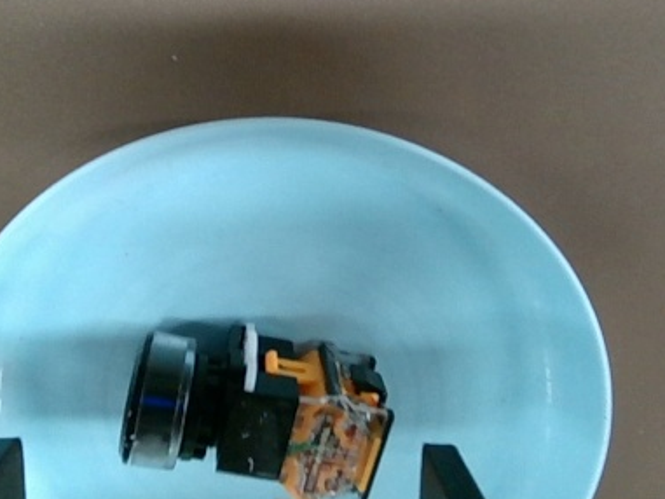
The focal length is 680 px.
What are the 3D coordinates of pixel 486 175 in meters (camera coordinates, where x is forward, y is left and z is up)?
(0.185, -0.041, 0.020)

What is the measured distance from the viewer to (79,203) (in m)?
0.167

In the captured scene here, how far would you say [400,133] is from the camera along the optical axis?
0.587 ft

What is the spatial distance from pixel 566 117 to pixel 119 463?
0.164 metres

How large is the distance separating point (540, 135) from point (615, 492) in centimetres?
12.4

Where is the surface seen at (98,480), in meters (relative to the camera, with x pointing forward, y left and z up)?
(0.208, 0.073, -0.072)

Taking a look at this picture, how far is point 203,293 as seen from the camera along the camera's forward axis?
0.189m

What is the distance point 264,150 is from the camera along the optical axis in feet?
0.560

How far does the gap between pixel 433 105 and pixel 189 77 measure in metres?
0.064

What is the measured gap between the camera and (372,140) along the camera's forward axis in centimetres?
16.6

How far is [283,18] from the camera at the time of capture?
6.49 inches

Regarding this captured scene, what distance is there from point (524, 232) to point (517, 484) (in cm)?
8.4

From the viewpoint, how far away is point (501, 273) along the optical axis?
189 millimetres

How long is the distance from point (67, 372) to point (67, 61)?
0.290ft

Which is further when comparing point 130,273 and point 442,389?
point 442,389

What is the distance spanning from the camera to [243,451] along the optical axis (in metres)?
0.177

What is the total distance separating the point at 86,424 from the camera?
0.200 m

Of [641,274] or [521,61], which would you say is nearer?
[521,61]

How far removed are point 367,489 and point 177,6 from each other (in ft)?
0.440

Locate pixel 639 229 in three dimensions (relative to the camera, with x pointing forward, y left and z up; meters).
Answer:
(0.195, -0.085, 0.006)

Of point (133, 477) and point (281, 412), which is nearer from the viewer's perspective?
point (281, 412)
